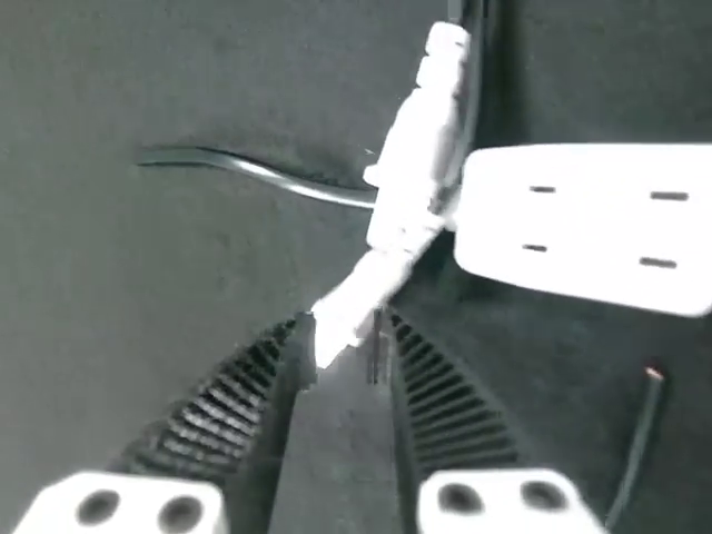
Looking through the camera, the slotted outlet block @ x=589, y=228 is about 97 millimeters away.
From the lens, the slim white plug @ x=406, y=190 is about 119 millimeters away.
The z-distance from the camera to point x=441, y=99 is 117 millimeters.
The vector from the slim white plug @ x=406, y=190 to point x=329, y=456 has a length of 96 millimeters.
Depth-wise, of point x=120, y=20 and point x=282, y=263, the nearer is point x=282, y=263.
Of point x=329, y=456 and point x=674, y=275, the camera is farther from point x=329, y=456.
The depth of point x=248, y=263 is 174 millimeters.
Point x=411, y=41 appears at a camera distance of 132 millimeters.
